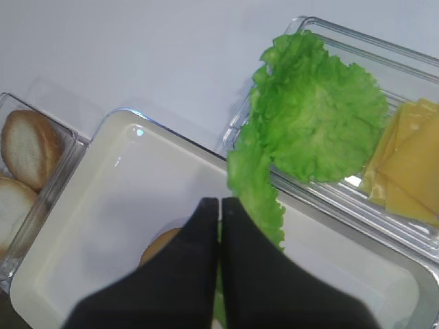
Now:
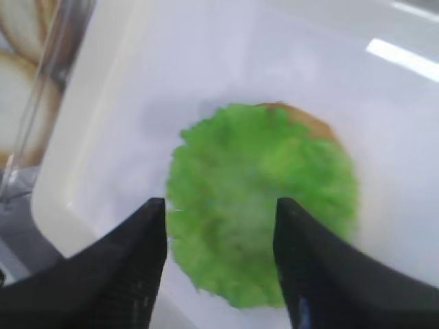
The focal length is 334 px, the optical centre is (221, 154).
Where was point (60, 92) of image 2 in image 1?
[47, 209]
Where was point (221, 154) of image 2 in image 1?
hidden
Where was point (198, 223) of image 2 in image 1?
hidden
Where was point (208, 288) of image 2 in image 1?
out of view
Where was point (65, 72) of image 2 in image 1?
[53, 196]
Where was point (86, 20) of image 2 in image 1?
[74, 164]
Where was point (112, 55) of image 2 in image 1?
[86, 185]
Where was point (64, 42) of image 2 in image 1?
[57, 177]
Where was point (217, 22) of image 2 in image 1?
[157, 175]
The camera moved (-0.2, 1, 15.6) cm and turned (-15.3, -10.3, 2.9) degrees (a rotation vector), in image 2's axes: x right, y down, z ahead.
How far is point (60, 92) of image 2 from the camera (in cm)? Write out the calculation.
Same point in image 1: (47, 209)
Lens distortion: small
With the camera's turn undone = (47, 209) rotated by (15.3, 10.3, -2.9) degrees = (120, 125)
Parallax in x = 120 − 60 = 60 px
Pixels from centre = 120 − 221 = -101 px
Depth = (focal length × move right − pixels from centre × move ahead) / parallax = (334 × (-0.2) − (-101) × 15.6) / 60 = (-66.8 − (-1575.6)) / 60 = 1508.8 / 60 = 25.1 cm
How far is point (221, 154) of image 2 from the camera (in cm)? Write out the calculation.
Same point in image 1: hidden, so can't triangulate
Estimated depth ≈ 19.5 cm
